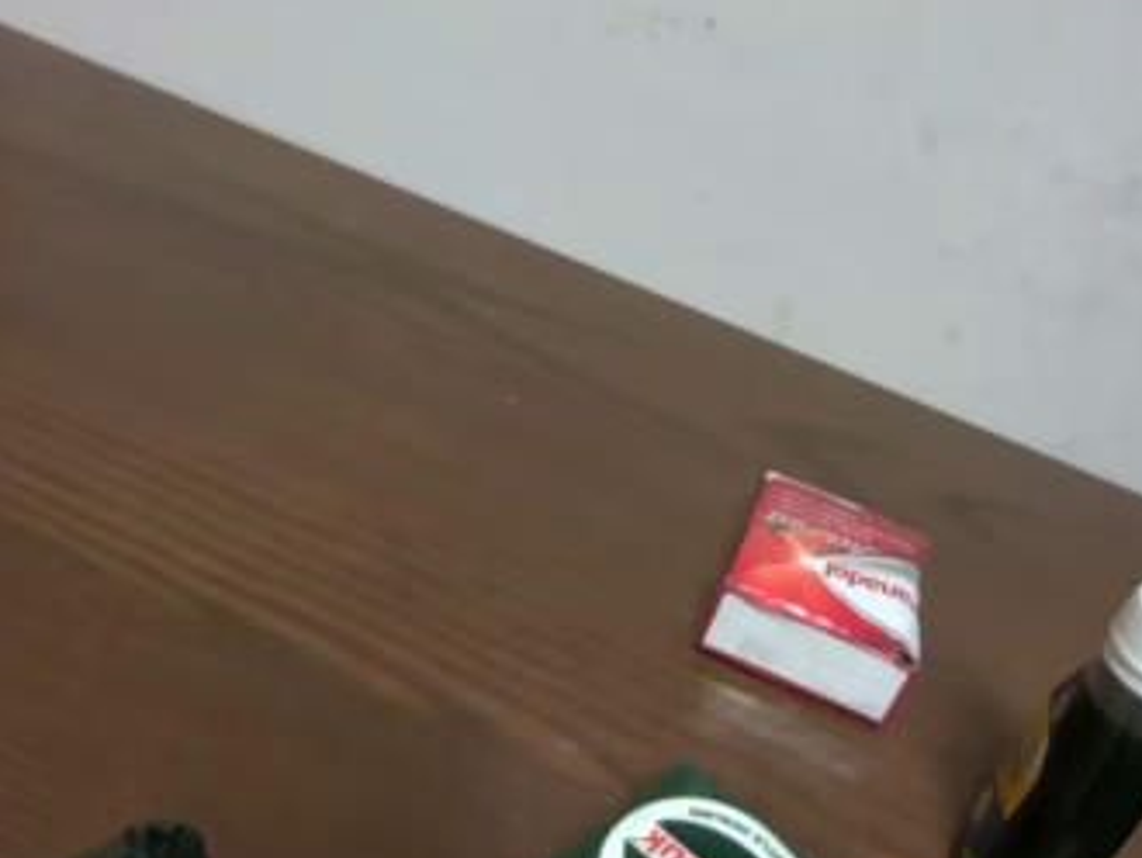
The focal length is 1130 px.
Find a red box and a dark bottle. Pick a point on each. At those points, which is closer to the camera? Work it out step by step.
Red box: at (811, 617), depth ≈ 36.6 cm
Dark bottle: at (1067, 800), depth ≈ 29.7 cm
Depths: 29.7 < 36.6
Answer: dark bottle
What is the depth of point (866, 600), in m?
0.379
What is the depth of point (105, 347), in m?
0.415
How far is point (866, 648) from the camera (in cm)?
36.5
